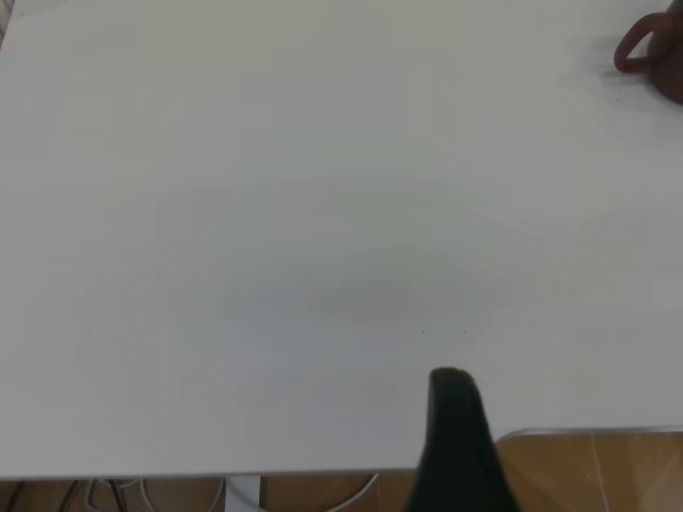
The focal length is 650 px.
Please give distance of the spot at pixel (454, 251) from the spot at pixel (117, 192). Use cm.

Roughly 28.2cm in a straight line.

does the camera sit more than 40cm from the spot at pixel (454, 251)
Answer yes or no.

Yes

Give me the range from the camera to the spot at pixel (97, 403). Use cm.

Around 47.4cm.

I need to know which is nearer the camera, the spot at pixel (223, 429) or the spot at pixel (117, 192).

The spot at pixel (223, 429) is nearer.

